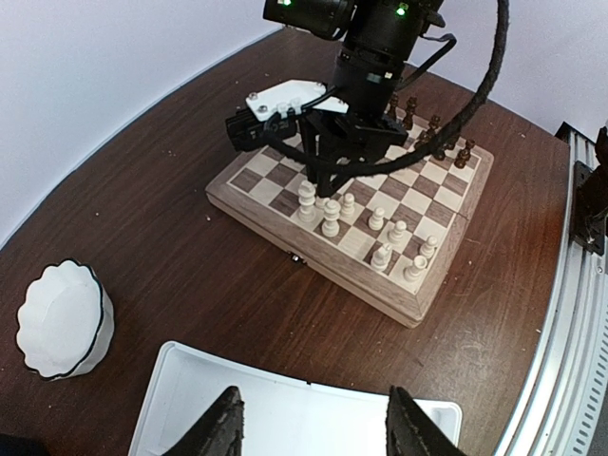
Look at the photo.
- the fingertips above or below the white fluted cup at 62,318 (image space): below
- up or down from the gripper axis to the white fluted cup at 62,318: down
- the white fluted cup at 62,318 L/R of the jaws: left
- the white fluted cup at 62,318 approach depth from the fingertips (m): 0.16
